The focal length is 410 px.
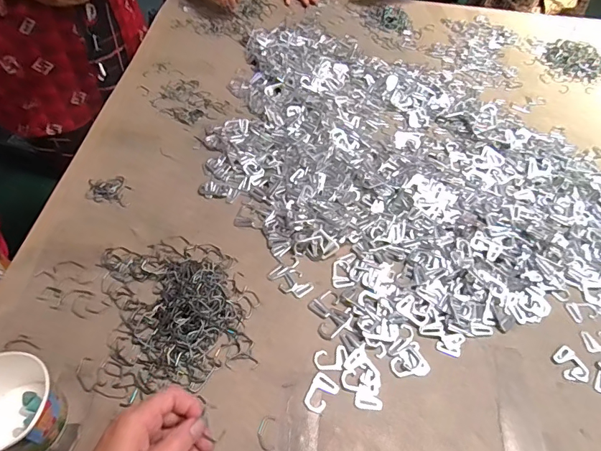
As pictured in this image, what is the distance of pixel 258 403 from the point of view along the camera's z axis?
46.0 centimetres

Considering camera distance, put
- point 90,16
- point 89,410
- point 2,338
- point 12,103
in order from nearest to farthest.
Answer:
point 89,410 < point 2,338 < point 90,16 < point 12,103

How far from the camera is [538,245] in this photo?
0.592m

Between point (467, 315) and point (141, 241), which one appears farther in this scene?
point (141, 241)

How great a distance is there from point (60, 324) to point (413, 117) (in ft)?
2.236

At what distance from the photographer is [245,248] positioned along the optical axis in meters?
0.595

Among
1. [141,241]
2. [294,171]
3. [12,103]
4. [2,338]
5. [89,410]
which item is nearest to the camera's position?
[89,410]

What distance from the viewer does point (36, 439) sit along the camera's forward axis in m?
0.389

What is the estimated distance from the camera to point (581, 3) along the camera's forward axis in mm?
1325

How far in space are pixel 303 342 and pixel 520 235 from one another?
1.188 feet

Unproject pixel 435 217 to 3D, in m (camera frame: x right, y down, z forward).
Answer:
(0.206, -0.012, 0.626)

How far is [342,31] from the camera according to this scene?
1027 mm

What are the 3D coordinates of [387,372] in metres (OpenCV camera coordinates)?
(0.104, 0.176, 0.488)

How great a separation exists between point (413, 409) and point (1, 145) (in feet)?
6.504

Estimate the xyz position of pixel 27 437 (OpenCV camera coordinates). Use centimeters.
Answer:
(-24.4, 19.0, 37.3)

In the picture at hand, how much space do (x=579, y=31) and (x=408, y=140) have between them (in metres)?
0.797

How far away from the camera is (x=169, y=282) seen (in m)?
0.539

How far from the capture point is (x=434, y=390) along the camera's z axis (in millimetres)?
477

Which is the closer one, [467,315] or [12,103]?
[467,315]

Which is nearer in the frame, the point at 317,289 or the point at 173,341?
the point at 173,341

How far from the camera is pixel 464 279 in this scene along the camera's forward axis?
554 millimetres

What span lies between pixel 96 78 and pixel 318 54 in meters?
0.474

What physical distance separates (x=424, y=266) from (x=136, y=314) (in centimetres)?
38.6
